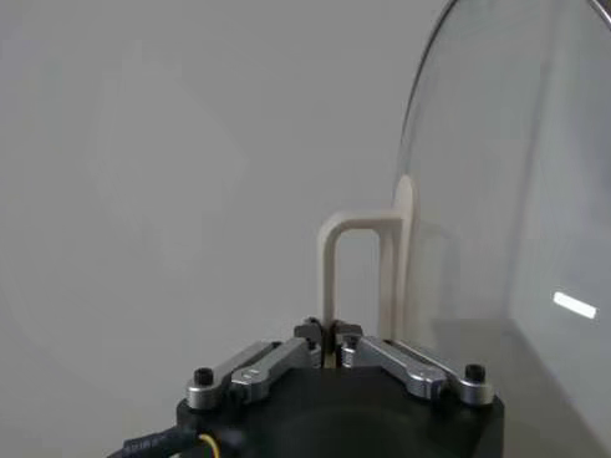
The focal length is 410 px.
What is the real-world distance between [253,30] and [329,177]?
8.51 inches

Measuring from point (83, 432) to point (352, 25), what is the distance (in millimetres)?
777

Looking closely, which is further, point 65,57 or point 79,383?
point 79,383

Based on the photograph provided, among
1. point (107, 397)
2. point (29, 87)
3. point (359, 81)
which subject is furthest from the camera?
point (107, 397)

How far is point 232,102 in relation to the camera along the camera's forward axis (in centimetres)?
56.3

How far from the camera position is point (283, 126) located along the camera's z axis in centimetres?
56.6

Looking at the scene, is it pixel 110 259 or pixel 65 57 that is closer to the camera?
pixel 65 57

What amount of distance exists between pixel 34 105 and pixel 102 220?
0.629 feet

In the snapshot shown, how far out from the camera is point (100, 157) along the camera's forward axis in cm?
60.5

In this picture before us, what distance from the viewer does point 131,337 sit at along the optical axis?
66.3 centimetres

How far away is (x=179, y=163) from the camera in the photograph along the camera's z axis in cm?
59.5

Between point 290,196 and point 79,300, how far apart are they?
39.1cm

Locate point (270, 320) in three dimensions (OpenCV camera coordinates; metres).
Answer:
(-0.055, 0.142, 0.637)

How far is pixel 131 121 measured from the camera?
588 millimetres

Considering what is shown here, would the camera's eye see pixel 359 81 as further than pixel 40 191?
No

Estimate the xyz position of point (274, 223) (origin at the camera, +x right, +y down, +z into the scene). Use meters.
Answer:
(-0.046, -0.008, 0.602)

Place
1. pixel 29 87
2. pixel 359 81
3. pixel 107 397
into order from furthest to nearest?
pixel 107 397 > pixel 29 87 > pixel 359 81

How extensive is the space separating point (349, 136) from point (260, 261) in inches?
8.82

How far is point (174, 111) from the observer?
575 mm

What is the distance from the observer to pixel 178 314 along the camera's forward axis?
649 millimetres

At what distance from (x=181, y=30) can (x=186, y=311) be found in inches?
16.06

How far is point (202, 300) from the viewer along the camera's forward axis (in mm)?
641

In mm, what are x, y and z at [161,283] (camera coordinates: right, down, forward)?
(-227, 85, 641)
